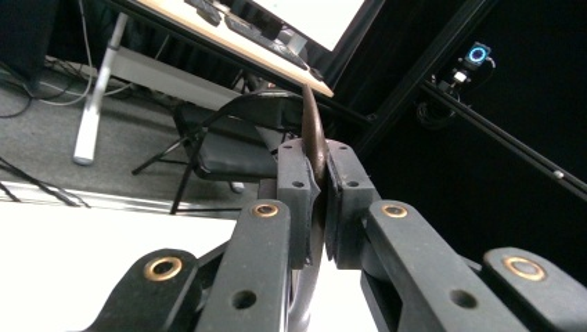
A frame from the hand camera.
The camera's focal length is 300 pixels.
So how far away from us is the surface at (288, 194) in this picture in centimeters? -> 8.3
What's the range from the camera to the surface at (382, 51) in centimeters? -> 122.8
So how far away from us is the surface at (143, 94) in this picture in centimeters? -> 185.1
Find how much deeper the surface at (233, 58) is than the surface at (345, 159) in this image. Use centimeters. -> 88.1
